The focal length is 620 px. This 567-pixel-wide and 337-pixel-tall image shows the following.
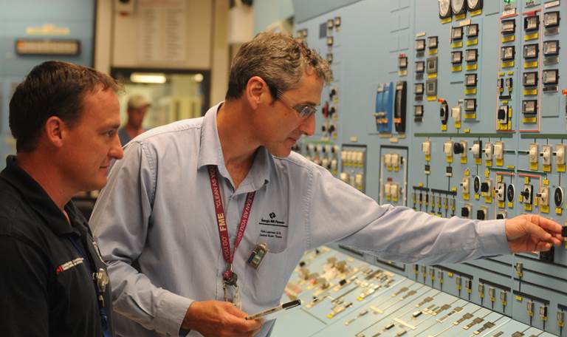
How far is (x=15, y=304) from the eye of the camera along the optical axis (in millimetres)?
1385

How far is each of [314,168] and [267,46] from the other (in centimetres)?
55

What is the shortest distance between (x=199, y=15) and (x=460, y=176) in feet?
19.2

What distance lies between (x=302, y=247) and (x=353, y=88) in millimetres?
2180

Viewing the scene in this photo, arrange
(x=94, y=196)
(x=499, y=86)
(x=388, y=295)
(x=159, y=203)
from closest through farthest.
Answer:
(x=159, y=203), (x=499, y=86), (x=388, y=295), (x=94, y=196)

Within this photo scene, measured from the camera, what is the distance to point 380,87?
4.01 m

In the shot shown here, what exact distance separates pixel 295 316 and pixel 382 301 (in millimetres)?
569

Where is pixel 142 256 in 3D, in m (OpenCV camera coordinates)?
(-0.50, 0.31, 2.20)

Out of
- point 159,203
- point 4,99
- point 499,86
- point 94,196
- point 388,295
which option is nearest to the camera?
point 159,203

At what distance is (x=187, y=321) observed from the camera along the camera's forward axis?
6.50 feet

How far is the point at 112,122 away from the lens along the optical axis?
1673 mm

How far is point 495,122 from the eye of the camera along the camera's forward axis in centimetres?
304

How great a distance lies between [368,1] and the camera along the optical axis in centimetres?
418

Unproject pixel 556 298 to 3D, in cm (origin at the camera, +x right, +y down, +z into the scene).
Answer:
(121, 57, 274)

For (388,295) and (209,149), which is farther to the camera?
(388,295)

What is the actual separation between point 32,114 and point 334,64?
10.8 feet

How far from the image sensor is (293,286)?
4395 mm

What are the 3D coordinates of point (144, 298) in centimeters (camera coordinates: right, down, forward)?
(-45, 42, 201)

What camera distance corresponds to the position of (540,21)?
9.12 feet

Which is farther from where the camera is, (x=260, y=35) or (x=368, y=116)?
(x=368, y=116)

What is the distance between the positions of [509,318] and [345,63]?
219 centimetres

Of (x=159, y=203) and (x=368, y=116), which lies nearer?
(x=159, y=203)

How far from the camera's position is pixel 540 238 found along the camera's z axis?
230 cm
